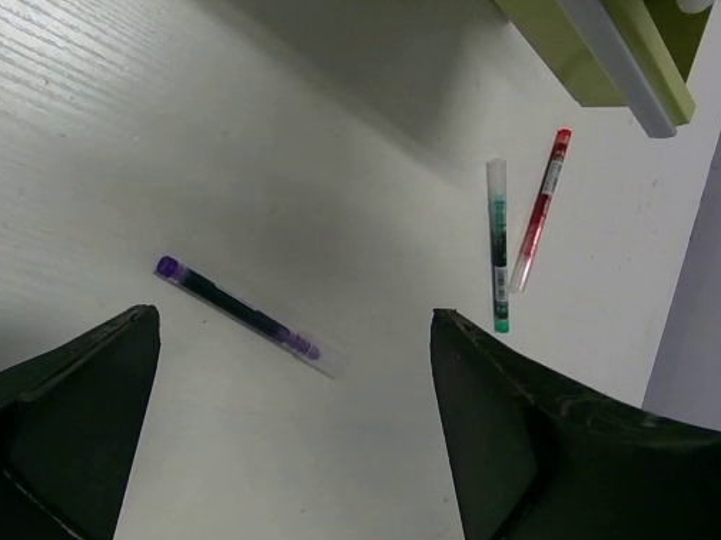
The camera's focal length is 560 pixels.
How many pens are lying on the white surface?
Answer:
Three pens.
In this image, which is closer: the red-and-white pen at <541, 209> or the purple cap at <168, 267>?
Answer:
It looks like the purple cap is nearer.
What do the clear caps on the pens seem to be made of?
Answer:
They seem to be made of clear plastic.
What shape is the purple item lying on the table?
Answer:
It is long, thin and roughly cylindrical.
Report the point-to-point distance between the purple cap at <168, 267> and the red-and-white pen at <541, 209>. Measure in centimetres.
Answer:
roughly 32.9 centimetres
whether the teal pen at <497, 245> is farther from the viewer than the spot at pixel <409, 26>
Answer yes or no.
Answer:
yes
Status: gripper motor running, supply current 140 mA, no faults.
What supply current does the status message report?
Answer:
The status message reports a supply current of 140 mA.
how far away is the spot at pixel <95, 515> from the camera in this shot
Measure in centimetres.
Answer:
10.5 centimetres or so.
